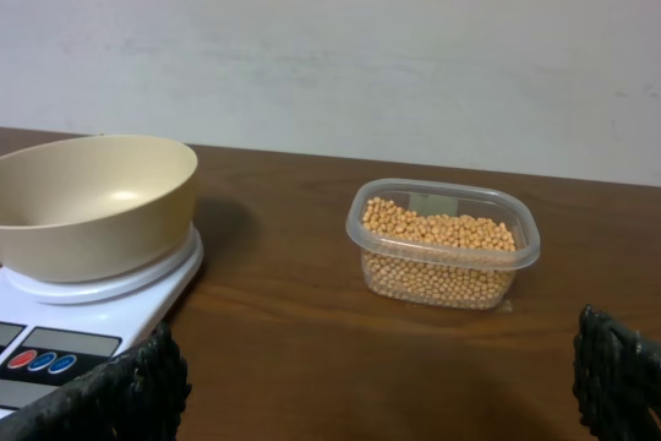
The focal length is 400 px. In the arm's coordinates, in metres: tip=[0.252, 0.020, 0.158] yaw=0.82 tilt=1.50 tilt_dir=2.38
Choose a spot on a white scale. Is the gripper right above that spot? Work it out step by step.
White scale: pixel (58, 326)
Going straight down, the gripper lands: below the image
Gap right in the image ~ -0.215 m
Gap up in the image ~ 0.141 m
Image right, in the arm's axes = (cos(yaw), sin(yaw)) = (cos(0.82), sin(0.82)) = (0.682, 0.731)
Image up, in the arm's axes = (-sin(yaw), cos(yaw)) = (-0.731, 0.682)
Move = gap right * image right + gap up * image up = -0.215 * (0.682, 0.731) + 0.141 * (-0.731, 0.682) = (-0.250, -0.061) m
New position = tip + move = (0.252, 0.020) + (-0.250, -0.061) = (0.002, -0.041) m
Distance to move = sqrt((-0.250)**2 + (-0.061)**2) = 0.257 m
Lined up (within 0.02 m)? 0.257 >= 0.02, so no
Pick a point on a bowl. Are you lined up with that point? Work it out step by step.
Bowl: pixel (87, 197)
Going straight down, the gripper lands: below the image
Gap right in the image ~ -0.264 m
Gap up in the image ~ 0.270 m
Image right, in the arm's axes = (cos(yaw), sin(yaw)) = (cos(0.82), sin(0.82)) = (0.682, 0.731)
Image up, in the arm's axes = (-sin(yaw), cos(yaw)) = (-0.731, 0.682)
Move = gap right * image right + gap up * image up = -0.264 * (0.682, 0.731) + 0.270 * (-0.731, 0.682) = (-0.377, -0.009) m
New position = tip + move = (0.252, 0.020) + (-0.377, -0.009) = (-0.125, 0.011) m
Distance to move = sqrt((-0.377)**2 + (-0.009)**2) = 0.377 m
Lined up (within 0.02 m)? 0.377 >= 0.02, so no
